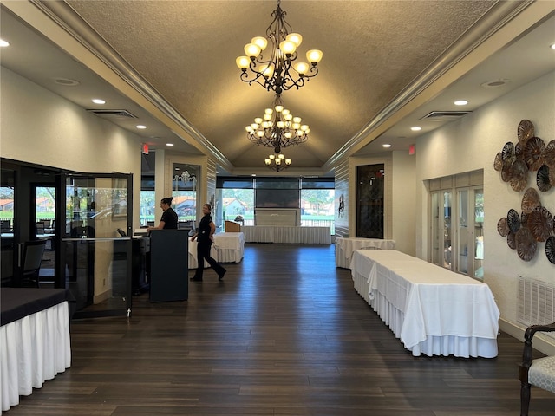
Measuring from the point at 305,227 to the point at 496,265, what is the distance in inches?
455

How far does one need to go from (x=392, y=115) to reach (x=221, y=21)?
3.41m

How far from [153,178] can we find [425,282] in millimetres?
16100

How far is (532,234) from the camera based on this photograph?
4250 millimetres

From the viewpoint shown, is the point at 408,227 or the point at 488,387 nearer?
the point at 488,387

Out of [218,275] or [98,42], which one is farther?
[218,275]

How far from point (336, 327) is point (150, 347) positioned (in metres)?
2.22

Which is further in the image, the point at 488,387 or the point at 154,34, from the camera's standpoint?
the point at 154,34

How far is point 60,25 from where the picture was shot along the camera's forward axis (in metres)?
3.51

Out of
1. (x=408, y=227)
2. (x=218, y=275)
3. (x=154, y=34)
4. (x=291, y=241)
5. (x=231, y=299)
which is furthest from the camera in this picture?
(x=291, y=241)

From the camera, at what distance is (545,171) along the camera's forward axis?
161 inches

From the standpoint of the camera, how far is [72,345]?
4051 mm

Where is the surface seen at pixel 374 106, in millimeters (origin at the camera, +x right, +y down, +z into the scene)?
(1929, -2033, 7625)

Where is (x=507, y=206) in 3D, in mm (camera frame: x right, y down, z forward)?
(2895, -16, 4805)

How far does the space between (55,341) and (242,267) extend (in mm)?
6525

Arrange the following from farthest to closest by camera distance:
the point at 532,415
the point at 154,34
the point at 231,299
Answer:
the point at 231,299 > the point at 154,34 > the point at 532,415

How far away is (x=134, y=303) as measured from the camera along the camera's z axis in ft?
19.4

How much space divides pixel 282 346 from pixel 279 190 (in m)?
14.0

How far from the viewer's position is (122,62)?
15.9 ft

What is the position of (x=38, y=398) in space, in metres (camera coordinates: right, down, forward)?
(-1.84, 1.46, 2.94)

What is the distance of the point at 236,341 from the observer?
420 centimetres

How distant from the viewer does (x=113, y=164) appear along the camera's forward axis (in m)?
6.91

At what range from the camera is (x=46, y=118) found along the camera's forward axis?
4.82 metres
